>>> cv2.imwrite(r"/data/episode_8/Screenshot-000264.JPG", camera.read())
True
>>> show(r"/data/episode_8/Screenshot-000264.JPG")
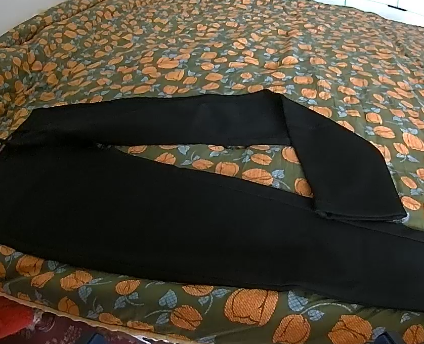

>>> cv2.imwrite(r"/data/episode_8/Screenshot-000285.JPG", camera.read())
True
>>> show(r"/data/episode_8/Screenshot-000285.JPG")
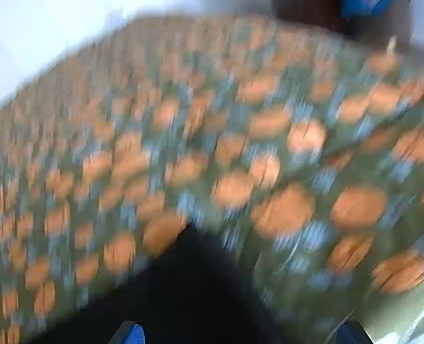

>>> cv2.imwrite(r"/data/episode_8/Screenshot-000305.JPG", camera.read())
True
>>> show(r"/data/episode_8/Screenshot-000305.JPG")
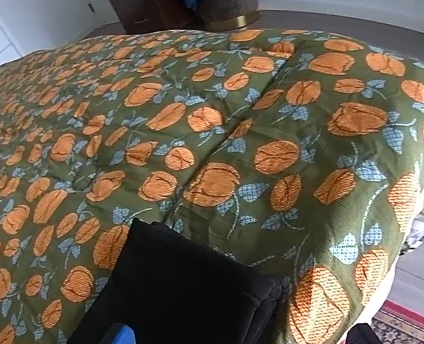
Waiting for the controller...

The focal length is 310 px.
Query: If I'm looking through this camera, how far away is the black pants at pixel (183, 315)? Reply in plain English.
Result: It's 17.3cm away.
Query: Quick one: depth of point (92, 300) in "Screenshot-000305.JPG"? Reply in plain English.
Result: 23.5cm or so.
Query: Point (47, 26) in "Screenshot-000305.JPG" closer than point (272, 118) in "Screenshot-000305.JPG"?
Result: no
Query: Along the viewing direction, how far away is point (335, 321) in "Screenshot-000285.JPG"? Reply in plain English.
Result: It's 14.1cm away.
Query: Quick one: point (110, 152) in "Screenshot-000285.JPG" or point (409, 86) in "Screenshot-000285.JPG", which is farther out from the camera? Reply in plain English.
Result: Probably point (110, 152) in "Screenshot-000285.JPG".
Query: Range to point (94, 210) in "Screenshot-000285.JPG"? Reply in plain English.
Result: 33.6cm.
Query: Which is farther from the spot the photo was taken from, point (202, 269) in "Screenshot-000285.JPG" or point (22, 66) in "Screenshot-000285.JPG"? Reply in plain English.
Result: Point (22, 66) in "Screenshot-000285.JPG" is more distant.
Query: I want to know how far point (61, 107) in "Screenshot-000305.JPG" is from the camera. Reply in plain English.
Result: Around 49.5cm.
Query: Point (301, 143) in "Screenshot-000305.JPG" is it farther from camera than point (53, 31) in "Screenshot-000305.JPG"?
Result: no
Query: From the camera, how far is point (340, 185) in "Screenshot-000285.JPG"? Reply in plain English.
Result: Maybe 22.0cm.
